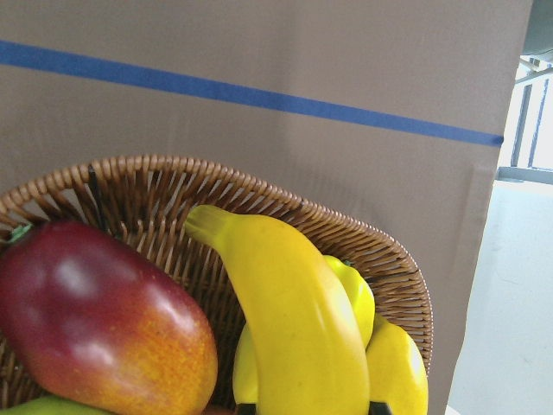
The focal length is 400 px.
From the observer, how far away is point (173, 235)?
0.741ft

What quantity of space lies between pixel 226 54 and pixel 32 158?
0.13 meters

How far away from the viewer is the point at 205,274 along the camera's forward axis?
24.2 cm

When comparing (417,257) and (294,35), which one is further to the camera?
(417,257)

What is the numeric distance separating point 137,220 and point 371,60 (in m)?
0.22

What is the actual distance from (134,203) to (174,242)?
0.04 metres

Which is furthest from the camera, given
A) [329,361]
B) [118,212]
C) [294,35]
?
[294,35]

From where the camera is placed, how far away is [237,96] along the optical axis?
26.5 cm

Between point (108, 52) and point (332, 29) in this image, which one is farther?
point (332, 29)

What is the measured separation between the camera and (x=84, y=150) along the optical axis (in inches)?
8.99

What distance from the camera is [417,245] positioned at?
1.177 ft

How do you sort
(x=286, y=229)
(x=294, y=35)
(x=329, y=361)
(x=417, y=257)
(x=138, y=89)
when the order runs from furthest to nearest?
(x=417, y=257)
(x=294, y=35)
(x=138, y=89)
(x=286, y=229)
(x=329, y=361)

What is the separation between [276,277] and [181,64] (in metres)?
0.16

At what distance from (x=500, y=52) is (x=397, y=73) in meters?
0.12

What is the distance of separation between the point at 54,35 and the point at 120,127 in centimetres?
5.7

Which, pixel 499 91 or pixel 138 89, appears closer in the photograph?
pixel 138 89

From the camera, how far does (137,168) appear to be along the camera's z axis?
18.9 cm

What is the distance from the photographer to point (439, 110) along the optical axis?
35.2cm

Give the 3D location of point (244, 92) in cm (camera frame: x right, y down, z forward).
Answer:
(-2.2, -7.6, 26.7)

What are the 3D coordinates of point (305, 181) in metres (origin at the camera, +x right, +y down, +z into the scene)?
(0.022, -0.018, 0.303)

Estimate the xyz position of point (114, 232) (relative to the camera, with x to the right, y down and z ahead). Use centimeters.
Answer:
(-8.6, 1.4, 21.1)

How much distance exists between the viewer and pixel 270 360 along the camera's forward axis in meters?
0.13

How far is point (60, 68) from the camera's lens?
21.7cm
